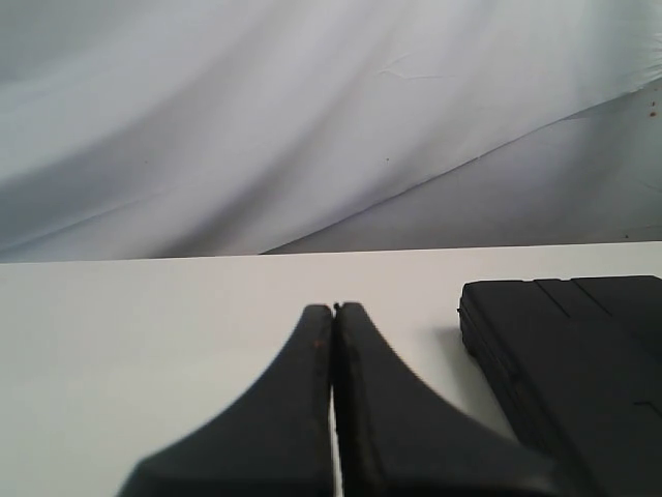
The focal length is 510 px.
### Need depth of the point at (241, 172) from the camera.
Approximately 91.1 centimetres.

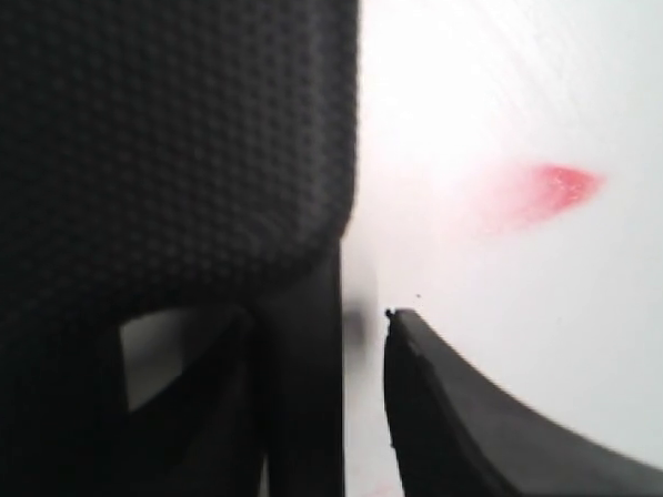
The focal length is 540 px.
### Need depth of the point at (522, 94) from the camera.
Approximately 12.4 centimetres.

